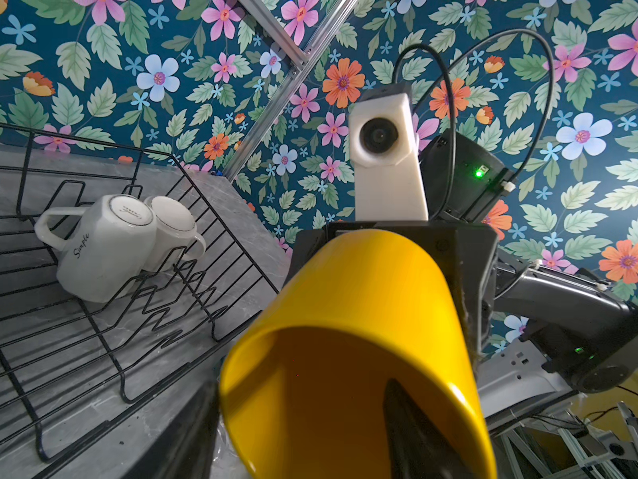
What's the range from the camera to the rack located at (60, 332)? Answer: Approximately 28.9 cm.
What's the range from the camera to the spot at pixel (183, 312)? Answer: Approximately 42.3 cm.
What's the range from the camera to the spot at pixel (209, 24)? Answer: Approximately 51.8 cm.
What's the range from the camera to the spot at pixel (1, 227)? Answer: Approximately 31.1 cm.
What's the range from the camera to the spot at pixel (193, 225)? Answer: Approximately 41.4 cm.
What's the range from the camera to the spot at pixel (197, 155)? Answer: Approximately 75.0 cm.
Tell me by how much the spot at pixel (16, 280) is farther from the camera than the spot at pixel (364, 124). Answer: It's 12.9 cm deeper.
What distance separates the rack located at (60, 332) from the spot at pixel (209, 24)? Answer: The distance is about 55.2 cm.
